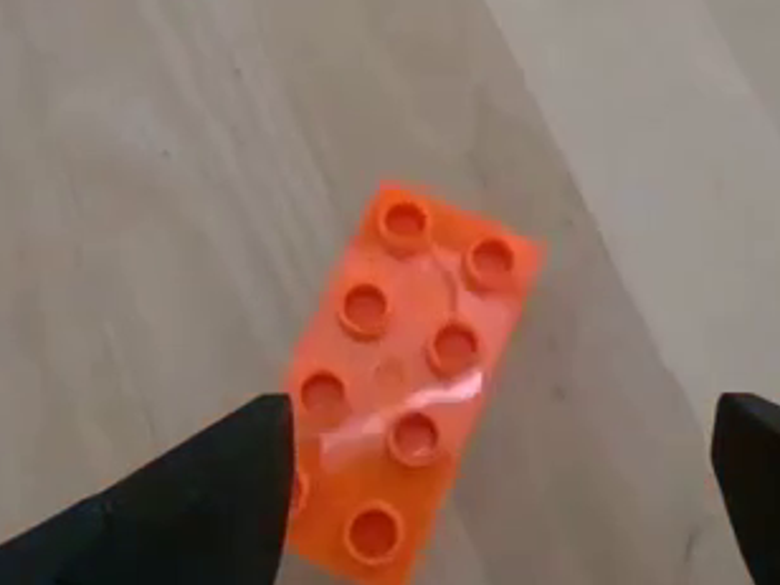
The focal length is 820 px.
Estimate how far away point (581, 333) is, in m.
0.16
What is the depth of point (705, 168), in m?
0.17
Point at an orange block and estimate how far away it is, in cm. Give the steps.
Location: (401, 348)
Endpoints: (316, 560), (457, 207)
Size in the image = √((457 − 316)² + (560 − 207)²) = 380 px
Actual size ≈ 6.2 cm
Distance = focal length × actual size / size in the image = 820 × 6.2 / 380 = 13.4 cm
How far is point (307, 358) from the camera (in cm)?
13.4
